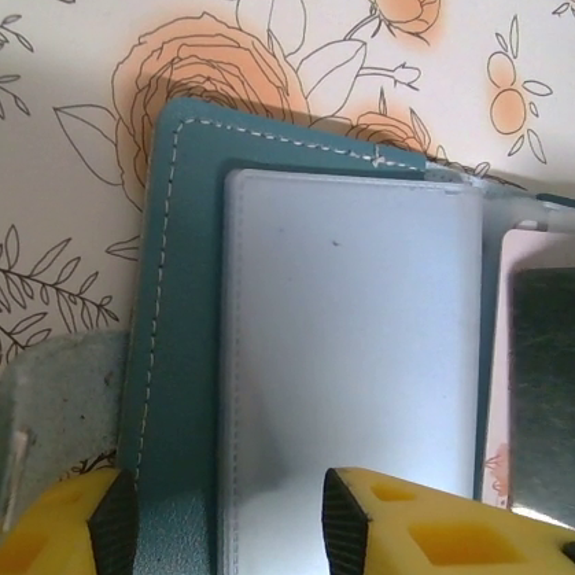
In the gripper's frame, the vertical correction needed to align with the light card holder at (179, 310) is 29 mm up.
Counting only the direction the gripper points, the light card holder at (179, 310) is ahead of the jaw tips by 12 mm.
